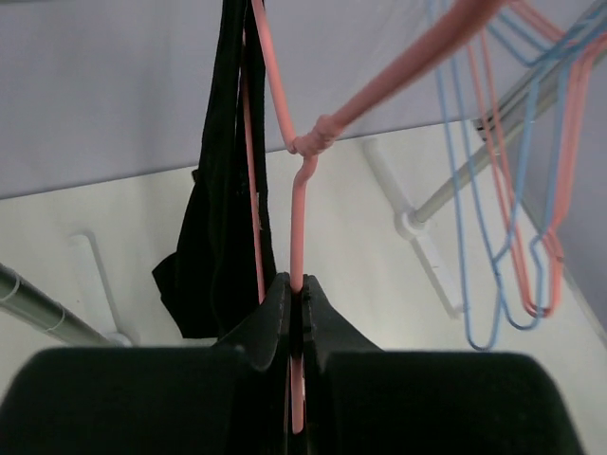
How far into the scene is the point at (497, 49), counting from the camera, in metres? 0.653 metres
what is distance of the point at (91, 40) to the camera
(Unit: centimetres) 38.5 centimetres
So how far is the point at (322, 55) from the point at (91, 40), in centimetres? 28.8 centimetres
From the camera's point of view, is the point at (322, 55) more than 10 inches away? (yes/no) yes
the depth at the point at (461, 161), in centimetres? 79.1 centimetres
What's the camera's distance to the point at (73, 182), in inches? 22.9 inches
